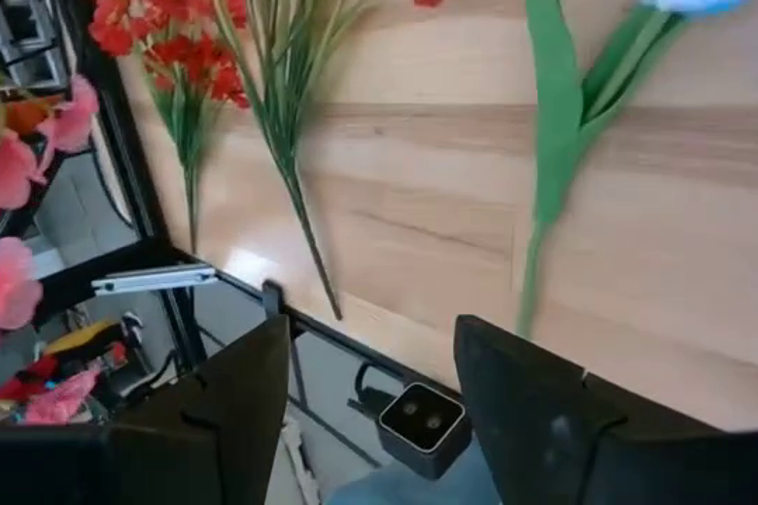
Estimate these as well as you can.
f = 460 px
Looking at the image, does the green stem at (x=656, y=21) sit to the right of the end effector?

Yes.

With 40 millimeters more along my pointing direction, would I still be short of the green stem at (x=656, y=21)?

Yes.

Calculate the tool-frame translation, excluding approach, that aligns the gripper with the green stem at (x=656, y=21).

Right: 96 millimeters, up: 75 millimeters.

